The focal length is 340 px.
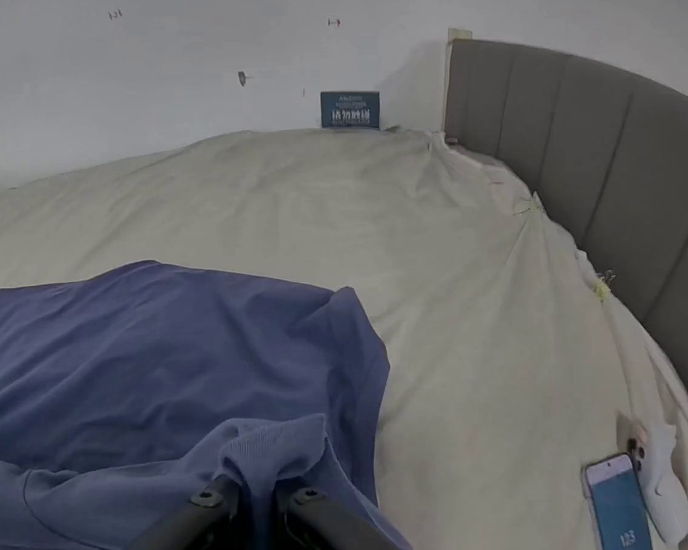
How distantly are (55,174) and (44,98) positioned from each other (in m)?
0.281

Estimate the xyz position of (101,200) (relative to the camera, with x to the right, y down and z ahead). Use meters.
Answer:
(-0.489, -0.175, 0.585)

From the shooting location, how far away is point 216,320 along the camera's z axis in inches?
12.26

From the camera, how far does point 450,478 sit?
22.3 cm

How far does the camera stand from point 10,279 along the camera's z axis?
0.371m

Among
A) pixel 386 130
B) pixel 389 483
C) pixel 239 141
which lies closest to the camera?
pixel 389 483

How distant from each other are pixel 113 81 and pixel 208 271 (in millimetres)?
883

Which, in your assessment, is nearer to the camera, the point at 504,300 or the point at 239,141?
the point at 504,300

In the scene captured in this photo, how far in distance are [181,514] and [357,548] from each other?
0.044 meters

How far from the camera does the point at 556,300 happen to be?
36.6 centimetres

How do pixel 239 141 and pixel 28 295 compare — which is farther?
pixel 239 141

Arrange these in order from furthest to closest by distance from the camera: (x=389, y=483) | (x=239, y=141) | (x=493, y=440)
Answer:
(x=239, y=141)
(x=493, y=440)
(x=389, y=483)

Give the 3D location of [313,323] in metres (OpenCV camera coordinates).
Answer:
(-0.027, 0.044, 0.312)

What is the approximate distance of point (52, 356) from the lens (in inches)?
10.44

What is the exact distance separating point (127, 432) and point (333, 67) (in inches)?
40.21

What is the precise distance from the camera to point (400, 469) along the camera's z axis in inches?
8.97

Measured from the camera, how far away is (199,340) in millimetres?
292

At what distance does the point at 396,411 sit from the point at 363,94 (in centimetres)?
96.0

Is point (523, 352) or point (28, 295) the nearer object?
point (523, 352)

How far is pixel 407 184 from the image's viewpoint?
599 mm

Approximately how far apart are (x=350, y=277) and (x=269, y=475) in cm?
30.8

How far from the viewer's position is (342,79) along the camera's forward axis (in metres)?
0.932

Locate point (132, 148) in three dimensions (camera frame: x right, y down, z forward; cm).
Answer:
(-64.4, -43.4, 91.2)
